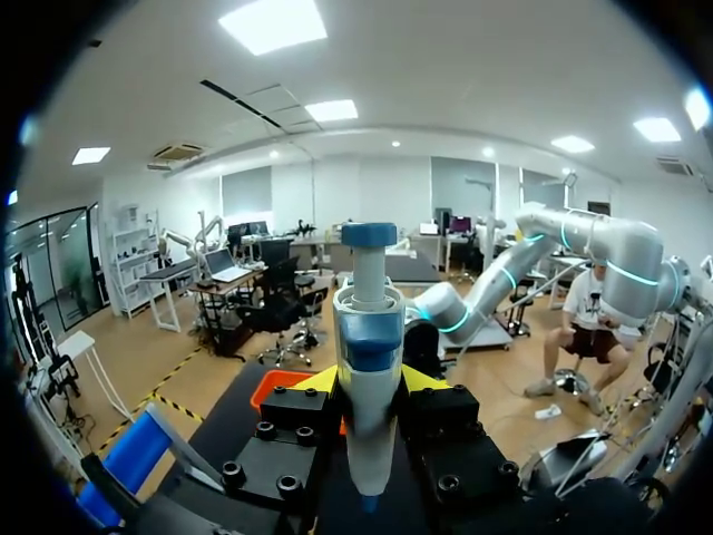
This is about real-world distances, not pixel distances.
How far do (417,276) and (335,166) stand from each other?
389.0cm

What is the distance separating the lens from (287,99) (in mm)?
1979

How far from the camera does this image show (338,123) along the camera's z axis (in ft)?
9.633

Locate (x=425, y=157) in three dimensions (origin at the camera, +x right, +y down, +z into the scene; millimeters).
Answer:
(1238, -2636, 4566)

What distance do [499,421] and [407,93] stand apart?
3163 millimetres

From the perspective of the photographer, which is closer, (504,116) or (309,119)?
(504,116)

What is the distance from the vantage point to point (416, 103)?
7.382ft

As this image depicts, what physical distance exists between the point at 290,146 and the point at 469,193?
3.887 meters

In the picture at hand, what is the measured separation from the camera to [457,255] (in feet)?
15.049

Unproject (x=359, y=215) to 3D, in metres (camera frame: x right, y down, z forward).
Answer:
(-0.188, -1.367, 4.991)

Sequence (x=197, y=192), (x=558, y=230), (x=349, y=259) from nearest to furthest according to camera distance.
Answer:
(x=558, y=230) < (x=349, y=259) < (x=197, y=192)

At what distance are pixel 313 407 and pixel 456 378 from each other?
6.474 ft

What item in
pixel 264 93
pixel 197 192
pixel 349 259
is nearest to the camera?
pixel 264 93

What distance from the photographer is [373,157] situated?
4.614 metres

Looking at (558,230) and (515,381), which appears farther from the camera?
(515,381)

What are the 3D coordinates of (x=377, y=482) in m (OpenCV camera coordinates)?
(0.006, 0.128, 0.108)

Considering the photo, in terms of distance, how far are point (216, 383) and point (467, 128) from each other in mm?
4481

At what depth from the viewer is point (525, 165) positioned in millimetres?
4069

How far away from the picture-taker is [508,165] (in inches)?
174.83

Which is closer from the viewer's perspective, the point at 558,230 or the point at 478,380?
the point at 558,230

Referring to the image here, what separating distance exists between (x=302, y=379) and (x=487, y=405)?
57.32 inches

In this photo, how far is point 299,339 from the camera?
2.286 m

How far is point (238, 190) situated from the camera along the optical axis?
195.43 inches
